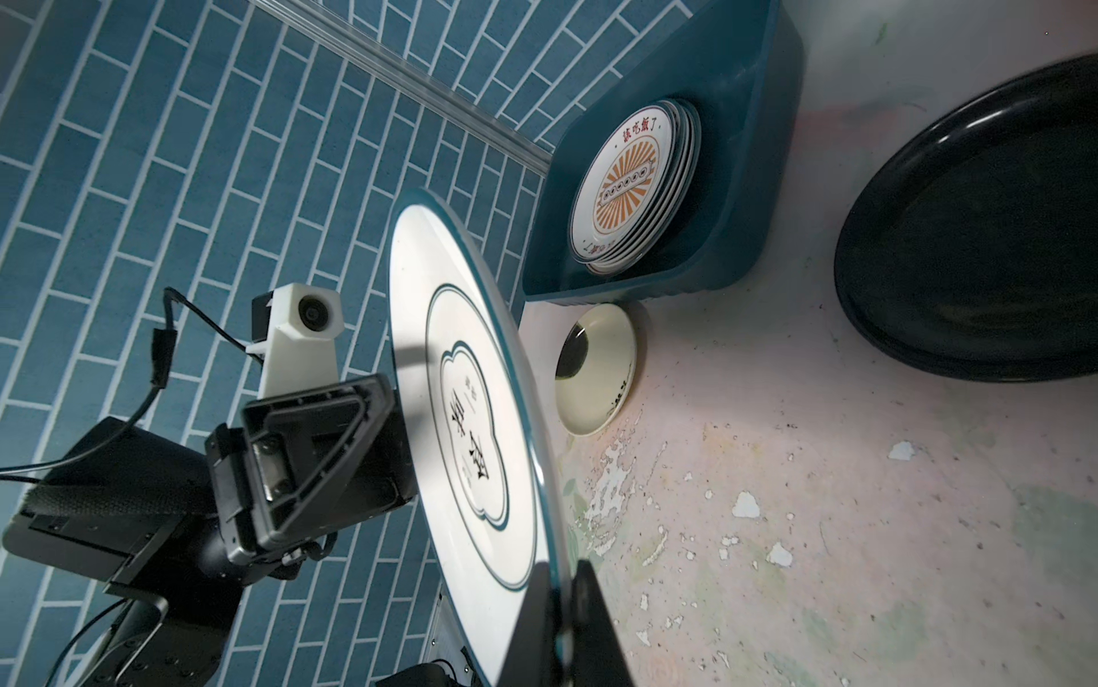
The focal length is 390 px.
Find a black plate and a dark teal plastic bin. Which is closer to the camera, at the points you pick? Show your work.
Black plate: pixel (966, 253), depth ≈ 21.2 cm
Dark teal plastic bin: pixel (729, 63), depth ≈ 38.4 cm
Compare the depths: 21.2 < 38.4
Answer: black plate
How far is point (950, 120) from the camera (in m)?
0.220
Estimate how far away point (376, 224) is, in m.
0.648
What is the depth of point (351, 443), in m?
0.167
